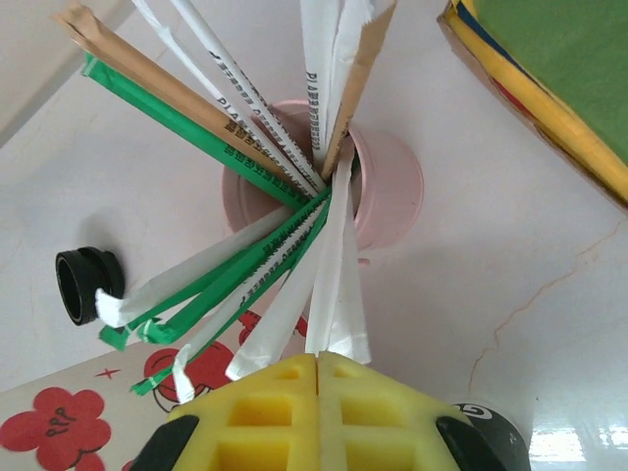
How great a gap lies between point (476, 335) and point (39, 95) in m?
0.636

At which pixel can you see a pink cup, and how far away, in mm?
[388,191], 216 mm

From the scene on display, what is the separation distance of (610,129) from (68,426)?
0.932 ft

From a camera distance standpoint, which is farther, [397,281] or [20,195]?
[20,195]

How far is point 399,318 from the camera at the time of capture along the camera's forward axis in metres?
0.300

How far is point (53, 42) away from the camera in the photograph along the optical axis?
48.6cm

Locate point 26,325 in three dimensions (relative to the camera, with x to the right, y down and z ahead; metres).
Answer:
(-0.459, 0.144, 0.612)

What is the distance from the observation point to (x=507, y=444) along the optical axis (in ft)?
0.762

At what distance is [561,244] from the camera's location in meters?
0.243

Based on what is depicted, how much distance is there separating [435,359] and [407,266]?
7.3 centimetres

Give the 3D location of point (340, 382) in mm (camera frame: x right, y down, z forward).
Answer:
(5, 29, 75)

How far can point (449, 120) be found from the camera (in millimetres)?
271

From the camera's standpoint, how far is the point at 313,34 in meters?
0.126

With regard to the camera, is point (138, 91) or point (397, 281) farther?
point (397, 281)

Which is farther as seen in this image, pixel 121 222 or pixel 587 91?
pixel 121 222

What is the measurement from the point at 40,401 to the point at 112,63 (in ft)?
0.510

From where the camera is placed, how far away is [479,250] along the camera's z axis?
0.879 ft

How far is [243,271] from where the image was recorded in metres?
0.191
